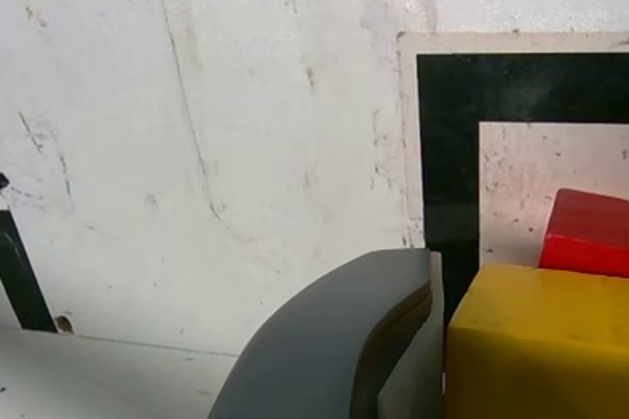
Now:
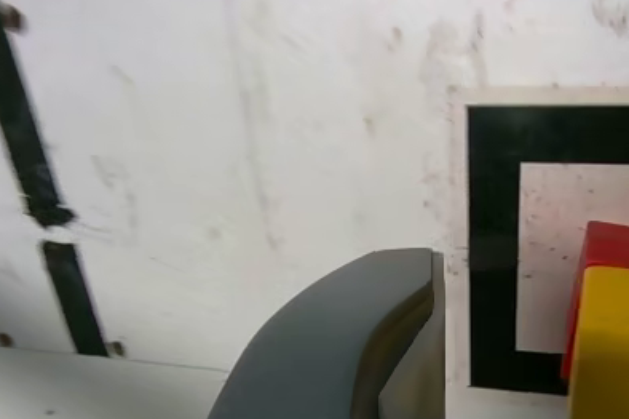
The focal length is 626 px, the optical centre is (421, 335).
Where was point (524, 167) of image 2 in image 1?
[483, 126]
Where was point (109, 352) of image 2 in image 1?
[56, 327]
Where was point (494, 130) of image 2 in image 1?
[448, 83]
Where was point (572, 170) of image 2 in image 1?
[537, 130]
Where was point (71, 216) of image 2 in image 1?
[4, 181]
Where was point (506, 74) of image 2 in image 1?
[460, 17]
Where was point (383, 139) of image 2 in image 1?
[327, 95]
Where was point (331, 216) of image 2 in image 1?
[274, 182]
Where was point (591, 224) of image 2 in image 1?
[560, 193]
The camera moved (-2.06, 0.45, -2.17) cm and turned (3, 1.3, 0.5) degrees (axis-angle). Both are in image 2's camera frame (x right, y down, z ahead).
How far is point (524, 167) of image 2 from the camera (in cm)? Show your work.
Match in image 1: (483, 126)
Lens distortion: small
Corrected for the turn = (483, 126) rotated by (-3, -1.3, -0.5) degrees = (466, 162)
Disparity in x = 466 − 524 = -58 px
Pixels from centre = 466 − 421 = 45 px
Depth = (focal length × move right − pixels from centre × move ahead) / disparity = (626 × (-2.06) − 45 × (-2.17)) / (-58) = (-1289.56 − (-97.65)) / (-58) = -1191.91 / (-58) = 20.6 cm
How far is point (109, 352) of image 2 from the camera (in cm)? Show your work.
Match in image 1: (56, 327)
Lens distortion: small
Corrected for the turn = (56, 327) rotated by (-3, -1.3, -0.5) degrees = (36, 363)
Disparity in x = 36 − 109 = -73 px
Pixels from centre = 36 − 421 = -385 px
Depth = (focal length × move right − pixels from centre × move ahead) / disparity = (626 × (-2.06) − (-385) × (-2.17)) / (-73) = (-1289.56 − 835.45) / (-73) = -2125.01 / (-73) = 29.1 cm
